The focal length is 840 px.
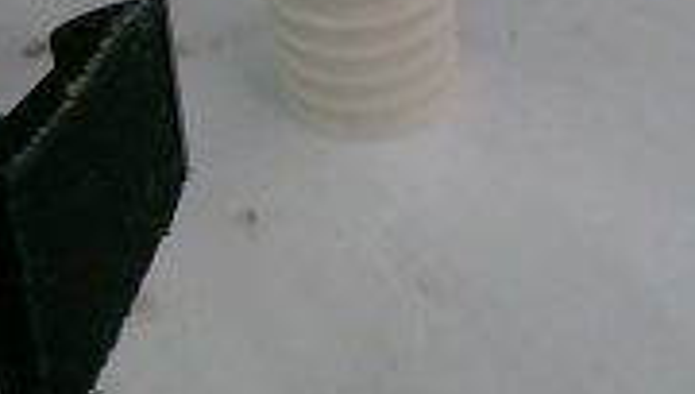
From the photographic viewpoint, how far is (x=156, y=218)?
10.0cm

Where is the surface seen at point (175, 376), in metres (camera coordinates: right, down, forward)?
(-0.056, 0.058, 0.290)

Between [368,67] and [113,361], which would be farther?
[368,67]

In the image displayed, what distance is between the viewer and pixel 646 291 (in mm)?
288

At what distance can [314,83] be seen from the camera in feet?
1.115

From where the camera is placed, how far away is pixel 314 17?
0.313 metres

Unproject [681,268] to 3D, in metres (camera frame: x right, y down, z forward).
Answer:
(0.118, 0.025, 0.293)

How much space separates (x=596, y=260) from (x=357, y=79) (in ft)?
0.375

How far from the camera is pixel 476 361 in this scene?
28.0 centimetres

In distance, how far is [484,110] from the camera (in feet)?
1.175

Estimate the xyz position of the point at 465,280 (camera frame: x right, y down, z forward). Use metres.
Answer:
(0.042, 0.029, 0.301)

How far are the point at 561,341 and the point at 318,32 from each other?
14.2 centimetres

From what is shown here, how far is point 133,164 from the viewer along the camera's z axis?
9.3 centimetres

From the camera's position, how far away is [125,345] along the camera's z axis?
301 millimetres

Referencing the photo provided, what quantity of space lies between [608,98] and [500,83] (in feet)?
0.156

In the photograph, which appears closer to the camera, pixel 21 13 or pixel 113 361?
pixel 113 361

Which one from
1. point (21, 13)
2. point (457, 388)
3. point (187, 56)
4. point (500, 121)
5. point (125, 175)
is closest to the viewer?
point (125, 175)

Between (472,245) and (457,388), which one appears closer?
(457,388)

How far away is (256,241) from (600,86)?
162 mm

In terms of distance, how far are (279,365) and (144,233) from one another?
0.198m

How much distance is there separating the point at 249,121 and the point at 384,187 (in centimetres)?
7.3

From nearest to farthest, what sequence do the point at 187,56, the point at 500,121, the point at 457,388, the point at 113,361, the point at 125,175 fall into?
1. the point at 125,175
2. the point at 457,388
3. the point at 113,361
4. the point at 500,121
5. the point at 187,56

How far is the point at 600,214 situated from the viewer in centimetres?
31.4
